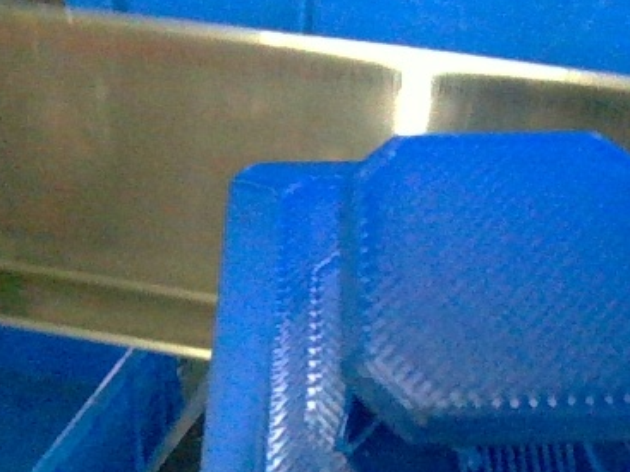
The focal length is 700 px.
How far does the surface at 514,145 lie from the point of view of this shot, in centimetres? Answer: Close to 7 centimetres.
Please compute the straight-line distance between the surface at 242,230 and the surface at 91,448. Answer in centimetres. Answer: Around 61 centimetres, point to point.
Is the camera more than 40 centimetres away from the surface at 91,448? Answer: Yes
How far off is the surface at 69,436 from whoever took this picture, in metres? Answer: Close to 0.61 metres.
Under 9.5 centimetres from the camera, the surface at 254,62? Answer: No
